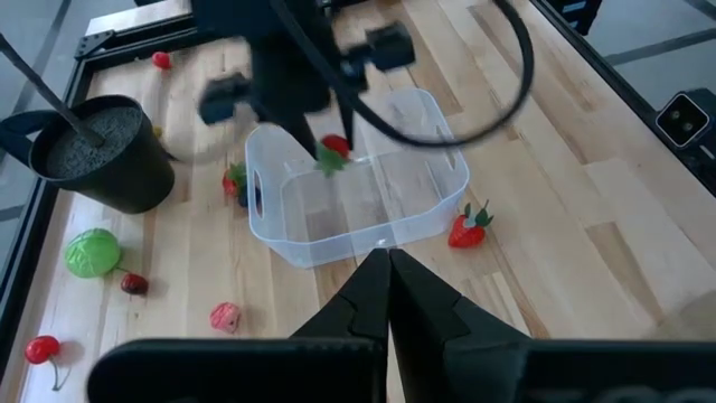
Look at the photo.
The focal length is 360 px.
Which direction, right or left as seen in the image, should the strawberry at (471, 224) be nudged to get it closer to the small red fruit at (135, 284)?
Left
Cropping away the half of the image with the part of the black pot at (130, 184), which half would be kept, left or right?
Right
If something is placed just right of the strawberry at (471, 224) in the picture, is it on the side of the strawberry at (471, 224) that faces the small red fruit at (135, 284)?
No
